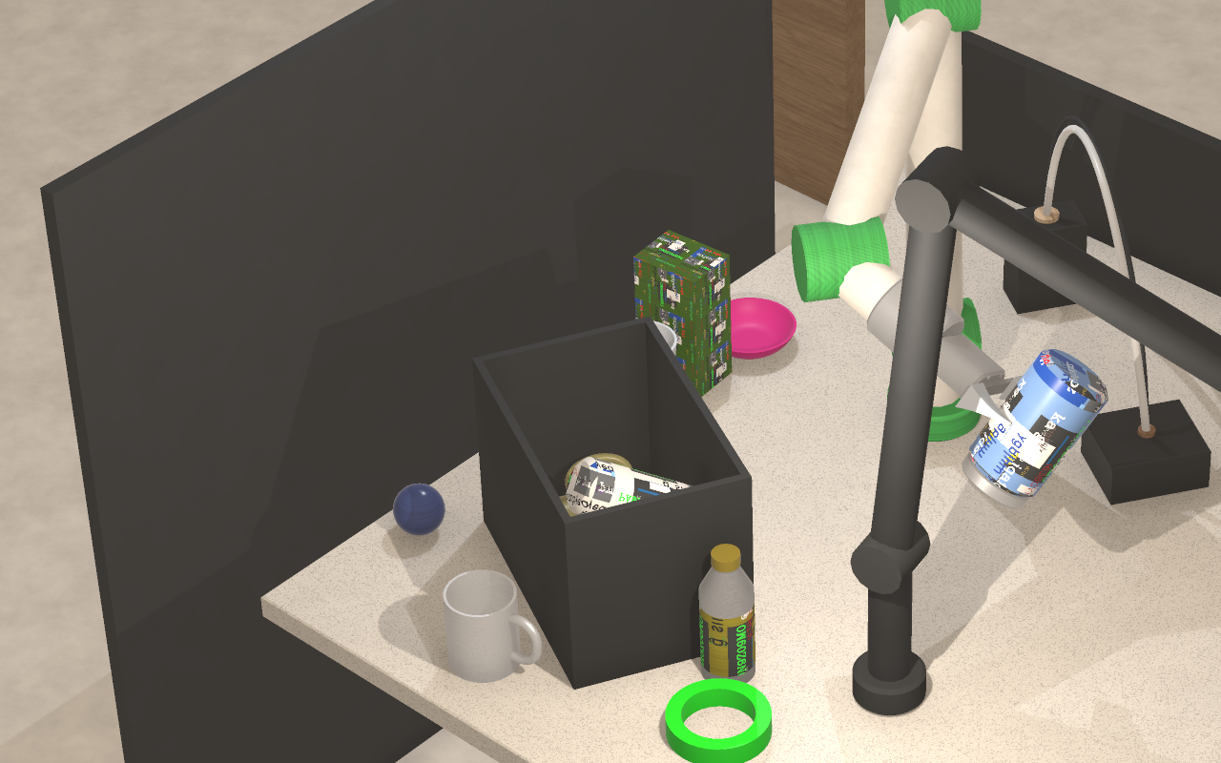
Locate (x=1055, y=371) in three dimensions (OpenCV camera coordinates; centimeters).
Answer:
(44.0, -1.0, 389.8)

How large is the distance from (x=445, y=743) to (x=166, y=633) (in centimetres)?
58.1

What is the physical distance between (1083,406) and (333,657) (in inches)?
33.29

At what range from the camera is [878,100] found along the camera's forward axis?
13.346 ft

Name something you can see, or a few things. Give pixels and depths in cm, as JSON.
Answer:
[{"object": "mug", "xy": [486, 627], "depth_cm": 403.5}, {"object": "bottle", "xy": [727, 618], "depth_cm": 400.4}]

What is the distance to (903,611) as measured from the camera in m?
3.955

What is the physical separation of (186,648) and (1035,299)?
41.77 inches

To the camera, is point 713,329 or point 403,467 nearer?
point 713,329

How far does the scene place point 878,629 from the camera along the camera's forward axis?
3.970 metres

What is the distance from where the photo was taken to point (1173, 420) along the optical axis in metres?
4.309

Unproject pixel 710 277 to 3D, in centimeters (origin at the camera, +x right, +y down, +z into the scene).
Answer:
(11.1, -11.6, 437.9)

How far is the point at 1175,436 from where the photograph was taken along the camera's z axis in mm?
4286

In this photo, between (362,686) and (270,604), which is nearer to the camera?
(270,604)

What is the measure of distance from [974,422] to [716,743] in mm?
611

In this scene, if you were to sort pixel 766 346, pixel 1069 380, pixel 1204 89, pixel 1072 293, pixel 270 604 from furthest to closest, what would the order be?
1. pixel 1204 89
2. pixel 766 346
3. pixel 270 604
4. pixel 1069 380
5. pixel 1072 293

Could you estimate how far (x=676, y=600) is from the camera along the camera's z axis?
404.5 cm

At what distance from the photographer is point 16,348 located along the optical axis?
570.1cm

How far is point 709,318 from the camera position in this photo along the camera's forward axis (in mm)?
4409
